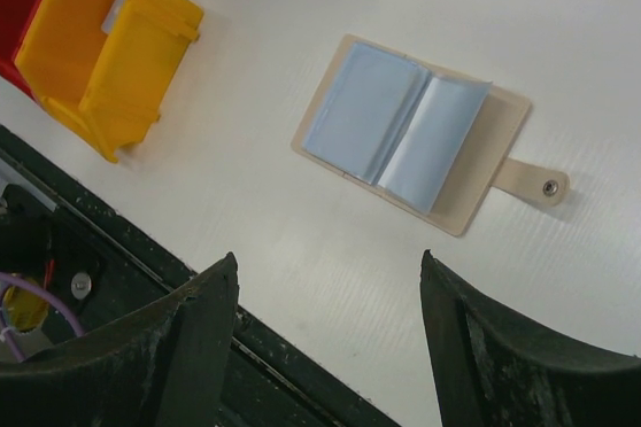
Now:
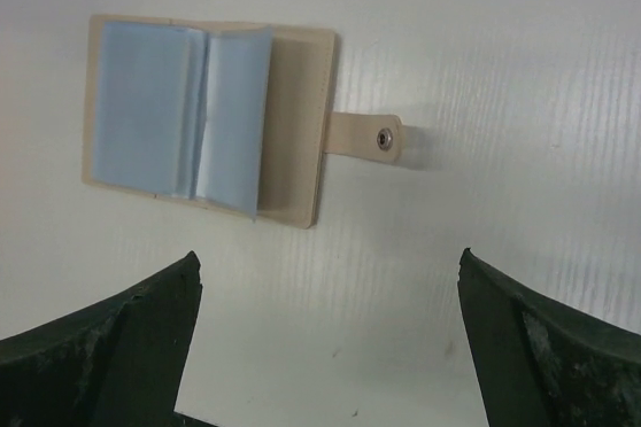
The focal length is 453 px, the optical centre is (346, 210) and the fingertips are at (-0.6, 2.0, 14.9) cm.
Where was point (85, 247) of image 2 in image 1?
[271, 195]
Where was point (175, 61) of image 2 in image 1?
[399, 84]
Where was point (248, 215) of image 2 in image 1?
[416, 212]
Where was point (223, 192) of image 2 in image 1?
[402, 188]
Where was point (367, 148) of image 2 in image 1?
[531, 191]
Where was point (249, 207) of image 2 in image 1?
[423, 206]
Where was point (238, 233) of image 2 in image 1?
[398, 222]
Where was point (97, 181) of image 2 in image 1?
[303, 150]
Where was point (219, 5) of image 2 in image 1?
[448, 56]
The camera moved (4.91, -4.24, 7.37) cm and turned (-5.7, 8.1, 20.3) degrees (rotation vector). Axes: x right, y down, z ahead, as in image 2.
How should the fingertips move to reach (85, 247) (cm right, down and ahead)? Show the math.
In image 1: (271, 195)
Lens distortion: small
With the camera's turn undone = (271, 195) rotated by (5.7, -8.1, -20.3) degrees = (195, 189)
Disparity in x = 195 - 85 = 110 px
Pixels from centre = 195 - 346 = -151 px
Depth = (focal length * move right - pixels from centre * move ahead) / disparity = (453 * 4.91 - (-151) * 7.37) / 110 = (2224.23 - (-1112.87)) / 110 = 3337.1 / 110 = 30.3 cm
Right of the camera: about -17.7 cm
Down from the camera: about 2.5 cm
Offset = (right, down, depth) - fingertips = (-17.7, 2.5, 30.3) - (-0.6, 2.0, 14.9) = (-17.1, 0.5, 15.4) cm
Between the fingers? no
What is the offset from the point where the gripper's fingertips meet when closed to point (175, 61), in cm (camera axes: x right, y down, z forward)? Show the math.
In image 1: (399, 84)
Lens distortion: small
With the camera's turn undone = (399, 84) rotated by (5.7, -8.1, -20.3) degrees = (280, 35)
Disparity in x = 280 - 175 = 105 px
Pixels from centre = 280 - 346 = -66 px
Depth = (focal length * move right - pixels from centre * move ahead) / disparity = (453 * 4.91 - (-66) * 7.37) / 105 = (2224.23 - (-486.42)) / 105 = 2710.65 / 105 = 25.8 cm
Right of the camera: about -9.9 cm
Down from the camera: about -8.6 cm
Offset = (right, down, depth) - fingertips = (-9.9, -8.6, 25.8) - (-0.6, 2.0, 14.9) = (-9.3, -10.6, 10.9) cm
Between the fingers? no
